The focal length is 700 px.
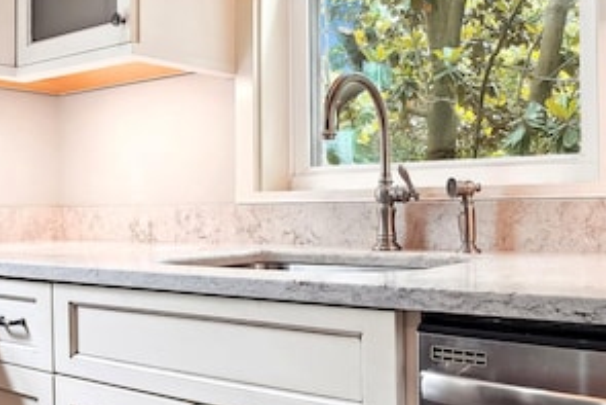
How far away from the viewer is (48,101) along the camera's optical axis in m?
2.46

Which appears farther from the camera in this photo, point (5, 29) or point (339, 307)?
point (5, 29)

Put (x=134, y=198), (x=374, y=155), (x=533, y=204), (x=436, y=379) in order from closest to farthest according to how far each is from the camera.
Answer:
(x=436, y=379) → (x=533, y=204) → (x=374, y=155) → (x=134, y=198)

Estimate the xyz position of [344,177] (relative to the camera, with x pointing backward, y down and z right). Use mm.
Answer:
(-1874, -65, 114)

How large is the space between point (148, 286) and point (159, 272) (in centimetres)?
3

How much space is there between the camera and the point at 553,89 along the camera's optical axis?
154 cm

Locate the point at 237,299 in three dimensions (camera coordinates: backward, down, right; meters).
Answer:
(-1.10, 0.15, -0.10)

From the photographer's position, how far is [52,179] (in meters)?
2.47

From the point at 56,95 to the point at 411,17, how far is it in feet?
4.27

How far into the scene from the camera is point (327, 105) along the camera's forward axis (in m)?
1.49

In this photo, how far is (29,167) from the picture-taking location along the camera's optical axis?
241 cm

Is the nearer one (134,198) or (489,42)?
(489,42)

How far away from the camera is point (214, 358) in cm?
114

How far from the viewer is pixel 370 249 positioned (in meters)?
1.60

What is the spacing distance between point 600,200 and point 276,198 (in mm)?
833

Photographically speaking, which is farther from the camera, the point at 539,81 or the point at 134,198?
the point at 134,198

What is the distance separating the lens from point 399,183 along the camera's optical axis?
66.7 inches

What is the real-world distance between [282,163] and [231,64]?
30cm

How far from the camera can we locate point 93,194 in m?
2.35

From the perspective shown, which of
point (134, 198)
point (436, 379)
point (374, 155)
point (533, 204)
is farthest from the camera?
point (134, 198)

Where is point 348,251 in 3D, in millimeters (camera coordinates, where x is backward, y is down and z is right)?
(-1588, 112, 106)

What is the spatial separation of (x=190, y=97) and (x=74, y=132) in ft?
1.76

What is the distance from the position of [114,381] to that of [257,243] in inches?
26.7
